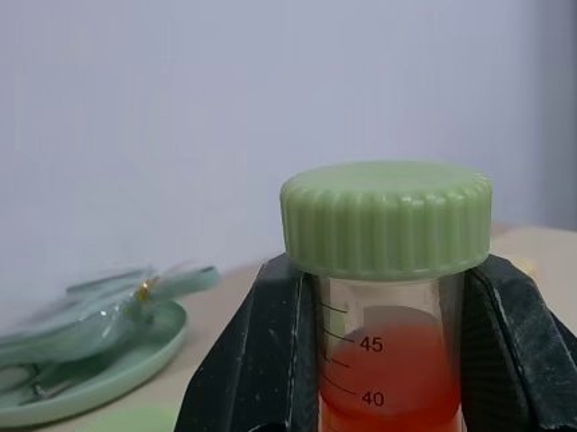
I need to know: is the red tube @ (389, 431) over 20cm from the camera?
no
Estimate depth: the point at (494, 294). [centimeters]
Roughly 7.1cm.
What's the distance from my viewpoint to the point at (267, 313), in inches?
Approximately 2.9in.
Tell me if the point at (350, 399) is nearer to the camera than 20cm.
yes
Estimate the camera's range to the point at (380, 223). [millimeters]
Around 69mm.
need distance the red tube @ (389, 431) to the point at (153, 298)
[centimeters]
Roughly 37.4cm.
